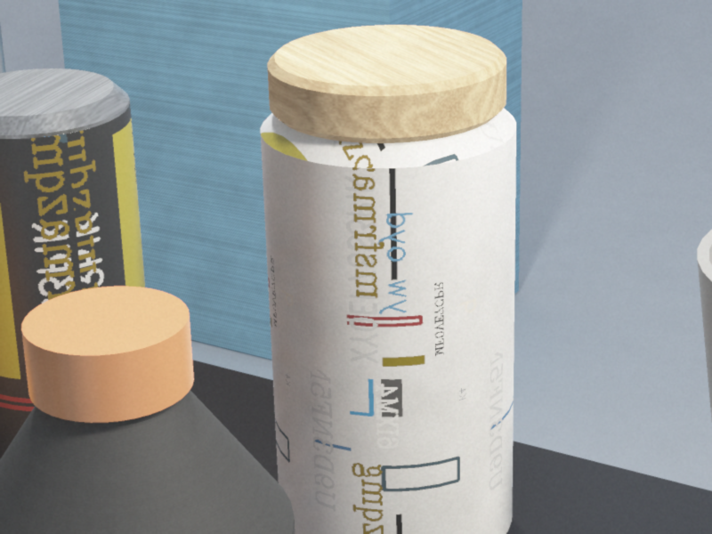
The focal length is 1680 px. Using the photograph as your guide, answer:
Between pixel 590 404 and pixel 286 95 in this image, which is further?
pixel 590 404

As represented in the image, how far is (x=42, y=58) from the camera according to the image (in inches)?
136.05

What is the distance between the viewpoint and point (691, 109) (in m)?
3.02

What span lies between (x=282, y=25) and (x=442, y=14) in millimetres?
188

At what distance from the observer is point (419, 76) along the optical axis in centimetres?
42.3

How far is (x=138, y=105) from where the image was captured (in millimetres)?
2076

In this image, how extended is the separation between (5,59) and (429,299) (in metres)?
3.14

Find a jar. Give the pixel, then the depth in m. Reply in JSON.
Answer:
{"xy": [392, 279], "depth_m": 0.431}

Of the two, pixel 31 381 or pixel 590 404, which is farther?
pixel 590 404

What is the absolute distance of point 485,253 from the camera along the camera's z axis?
0.44 meters

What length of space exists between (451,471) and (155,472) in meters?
0.17

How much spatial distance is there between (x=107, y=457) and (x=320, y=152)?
5.87 inches

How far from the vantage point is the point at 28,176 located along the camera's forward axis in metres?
0.44

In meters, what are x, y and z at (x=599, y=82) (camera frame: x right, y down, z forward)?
(0.463, -0.352, 3.192)

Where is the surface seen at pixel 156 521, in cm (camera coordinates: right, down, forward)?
(-3.5, 4.5, 29.4)

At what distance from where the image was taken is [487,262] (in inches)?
17.37

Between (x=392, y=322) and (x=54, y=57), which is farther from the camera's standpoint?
(x=54, y=57)

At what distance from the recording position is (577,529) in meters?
0.50
